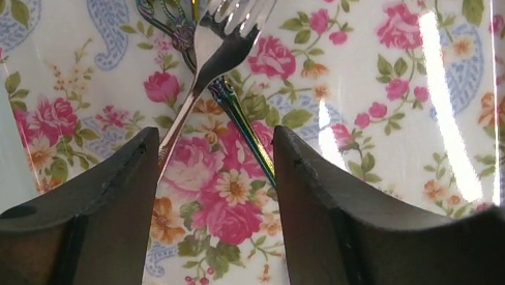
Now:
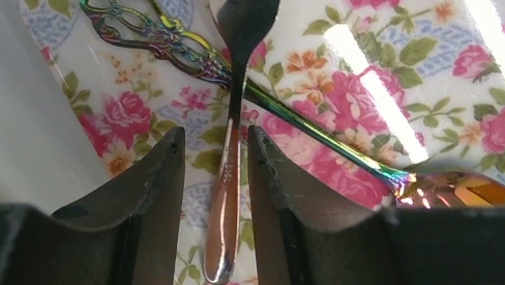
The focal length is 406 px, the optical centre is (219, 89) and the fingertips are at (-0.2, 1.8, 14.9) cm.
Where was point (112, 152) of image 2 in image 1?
[35, 146]
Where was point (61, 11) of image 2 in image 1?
[20, 21]
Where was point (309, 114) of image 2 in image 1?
[203, 150]
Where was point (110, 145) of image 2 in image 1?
[35, 139]
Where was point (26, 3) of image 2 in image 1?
out of view
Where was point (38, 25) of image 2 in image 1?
out of view
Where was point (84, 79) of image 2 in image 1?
[26, 80]
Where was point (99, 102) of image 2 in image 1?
[35, 101]
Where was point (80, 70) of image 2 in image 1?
[24, 72]
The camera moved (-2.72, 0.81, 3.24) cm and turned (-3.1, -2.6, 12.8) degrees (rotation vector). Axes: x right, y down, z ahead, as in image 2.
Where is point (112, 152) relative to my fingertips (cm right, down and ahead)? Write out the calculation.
Match in image 1: (35, 146)
Lens distortion: small
Without the rotation = (35, 146) rotated by (3.1, 2.6, -12.8) degrees = (72, 159)
Disparity in x = 72 - 112 = -40 px
Pixels from centre = 72 - 219 = -147 px
Depth = (focal length · move right - pixels from centre · move ahead) / disparity = (406 · (-2.72) - (-147) · 3.24) / (-40) = (-1104.32 - (-476.28)) / (-40) = -628.04 / (-40) = 15.7 cm
Right of the camera = (x - centre x) · depth / focal length = (112 - 219) · 15.7 / 406 = -4.1 cm
Down from the camera = (y - centre y) · depth / focal length = (152 - 89) · 15.7 / 406 = 2.4 cm
From the fingertips = (right, down, depth) - fingertips = (-4.1, 2.4, 15.7) - (-0.2, 1.8, 14.9) = (-3.9, 0.6, 0.8) cm
Between the fingers? maybe
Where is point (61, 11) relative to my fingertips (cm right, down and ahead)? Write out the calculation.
Match in image 1: (20, 21)
Lens distortion: small
Without the rotation = (20, 21) rotated by (3.1, 2.6, -12.8) degrees = (29, 43)
Disparity in x = 29 - 61 = -32 px
Pixels from centre = 29 - 219 = -190 px
Depth = (focal length · move right - pixels from centre · move ahead) / disparity = (406 · (-2.72) - (-190) · 3.24) / (-32) = (-1104.32 - (-615.6)) / (-32) = -488.72 / (-32) = 15.3 cm
Right of the camera = (x - centre x) · depth / focal length = (61 - 219) · 15.3 / 406 = -6.0 cm
Down from the camera = (y - centre y) · depth / focal length = (11 - 89) · 15.3 / 406 = -2.9 cm
From the fingertips = (right, down, depth) - fingertips = (-6.0, -2.9, 15.3) - (-0.2, 1.8, 14.9) = (-5.8, -4.7, 0.4) cm
Between the fingers? no
